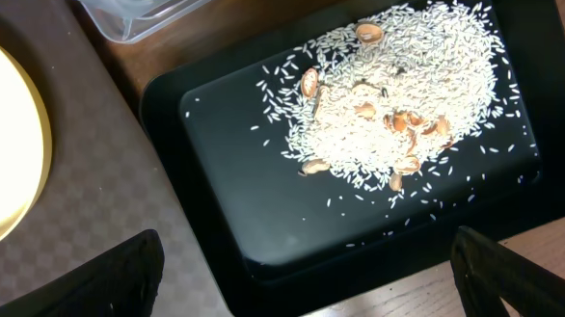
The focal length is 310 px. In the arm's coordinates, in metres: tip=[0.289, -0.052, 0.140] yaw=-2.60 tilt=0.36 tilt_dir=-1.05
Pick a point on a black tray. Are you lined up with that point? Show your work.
Black tray: pixel (247, 222)
Spot straight below the gripper: (299, 175)
Gap right in the image ≈ -0.041 m
Gap up in the image ≈ -0.039 m
Image right, in the arm's axes = (cos(yaw), sin(yaw)) = (cos(-2.60), sin(-2.60)) = (-0.857, -0.516)
Image up, in the arm's axes = (-sin(yaw), cos(yaw)) = (0.516, -0.857)
Move = gap right × image right + gap up × image up = -0.041 × (-0.857, -0.516) + (-0.039) × (0.516, -0.857) = (0.015, 0.055) m
New position = tip + move = (0.289, -0.052) + (0.015, 0.055) = (0.304, 0.003) m
Distance to move = √(0.015² + 0.055²) = 0.057 m
Lined up (within 0.02 m)? 0.057 ≥ 0.02, so no
